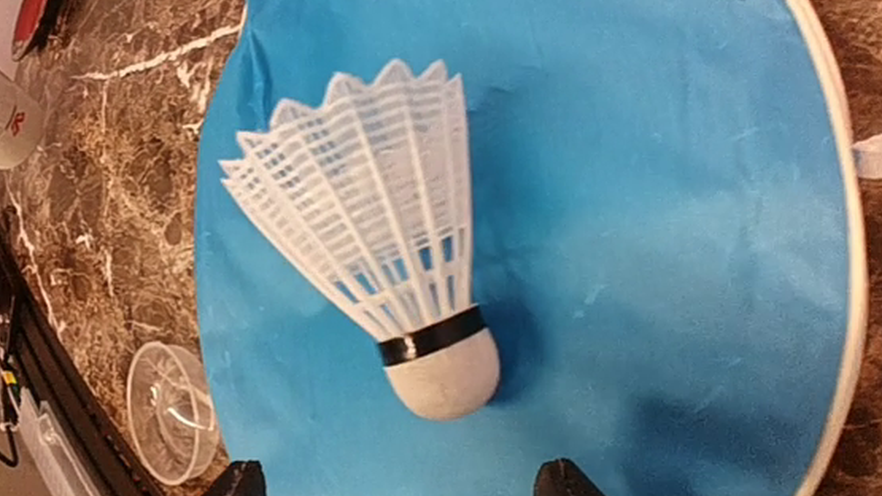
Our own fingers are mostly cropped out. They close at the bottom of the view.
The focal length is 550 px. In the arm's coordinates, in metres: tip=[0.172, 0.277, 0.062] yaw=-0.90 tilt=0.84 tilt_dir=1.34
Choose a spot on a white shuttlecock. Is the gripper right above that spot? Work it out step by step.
White shuttlecock: pixel (355, 183)
Where the gripper would land: (496, 443)
Gap right in the image ≈ -0.016 m
Gap up in the image ≈ 0.062 m
Image right, in the arm's axes = (cos(yaw), sin(yaw)) = (cos(-0.90), sin(-0.90)) = (0.622, -0.783)
Image up, in the arm's axes = (-sin(yaw), cos(yaw)) = (0.783, 0.622)
Move = gap right × image right + gap up × image up = -0.016 × (0.622, -0.783) + 0.062 × (0.783, 0.622) = (0.039, 0.051) m
Goal = tip + move = (0.172, 0.277) + (0.039, 0.051) = (0.211, 0.328) m
Distance to move = √(0.039² + 0.051²) = 0.064 m
Lined up (within 0.02 m)? 0.064 ≥ 0.02, so no
